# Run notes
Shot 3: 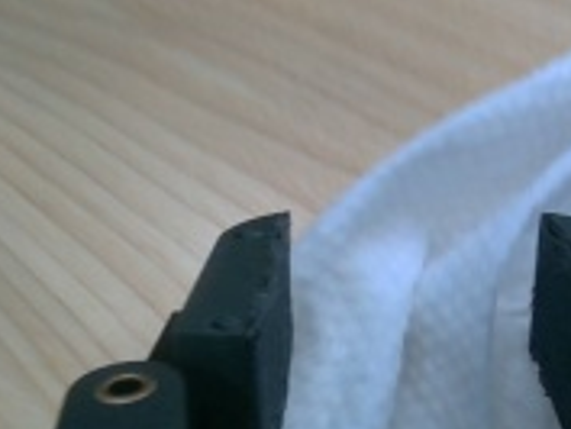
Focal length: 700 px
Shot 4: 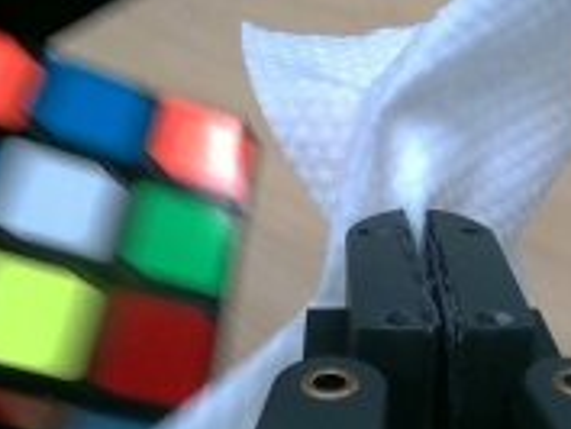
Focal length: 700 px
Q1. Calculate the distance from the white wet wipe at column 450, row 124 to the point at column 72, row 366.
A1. about 69 mm

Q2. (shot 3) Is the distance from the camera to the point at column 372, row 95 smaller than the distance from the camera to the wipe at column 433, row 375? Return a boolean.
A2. false

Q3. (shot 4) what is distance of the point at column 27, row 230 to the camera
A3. about 98 mm

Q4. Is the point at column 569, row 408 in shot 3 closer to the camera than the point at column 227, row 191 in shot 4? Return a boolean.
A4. true

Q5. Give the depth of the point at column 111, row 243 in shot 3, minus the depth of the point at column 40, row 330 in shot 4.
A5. 60 mm

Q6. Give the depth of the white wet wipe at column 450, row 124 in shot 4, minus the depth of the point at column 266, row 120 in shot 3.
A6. -54 mm

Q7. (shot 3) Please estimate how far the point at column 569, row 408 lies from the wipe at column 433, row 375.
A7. about 27 mm

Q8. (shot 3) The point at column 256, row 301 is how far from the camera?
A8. about 78 mm

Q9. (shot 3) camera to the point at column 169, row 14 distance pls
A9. about 201 mm

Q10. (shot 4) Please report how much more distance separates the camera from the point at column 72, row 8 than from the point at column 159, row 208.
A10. about 864 mm

